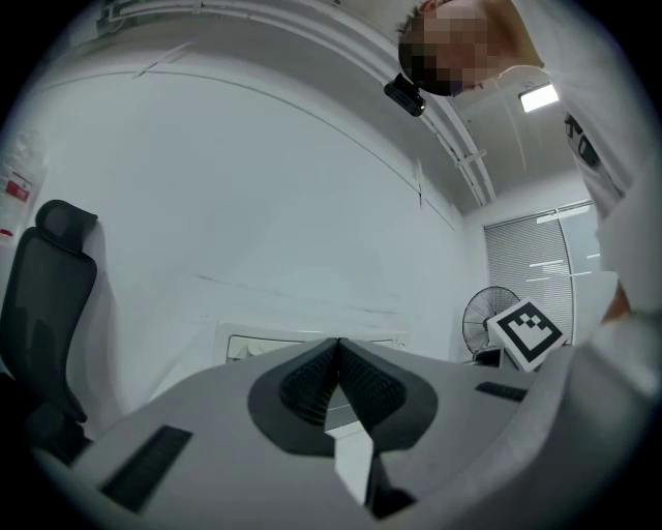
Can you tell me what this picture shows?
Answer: A fisheye view over a gripper's dark ridged fingers shows a white-walled room with an office chair, a fan, a black-and-white square marker, window blinds and a person in a white top leaning in.
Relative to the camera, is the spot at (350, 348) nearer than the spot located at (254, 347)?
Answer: yes
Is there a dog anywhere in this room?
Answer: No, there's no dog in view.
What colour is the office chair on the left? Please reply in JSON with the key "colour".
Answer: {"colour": "black"}
